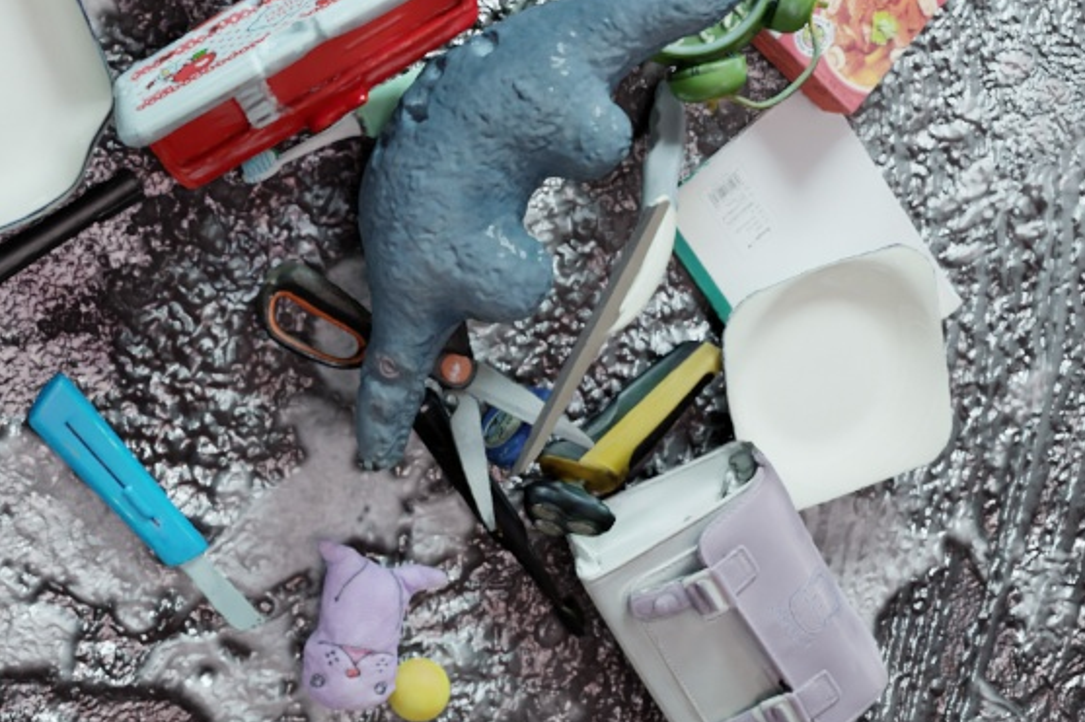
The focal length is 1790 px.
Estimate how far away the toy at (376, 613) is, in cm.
112.1
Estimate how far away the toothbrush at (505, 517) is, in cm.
115.1
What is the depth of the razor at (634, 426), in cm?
115.4
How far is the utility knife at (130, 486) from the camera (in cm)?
106.6
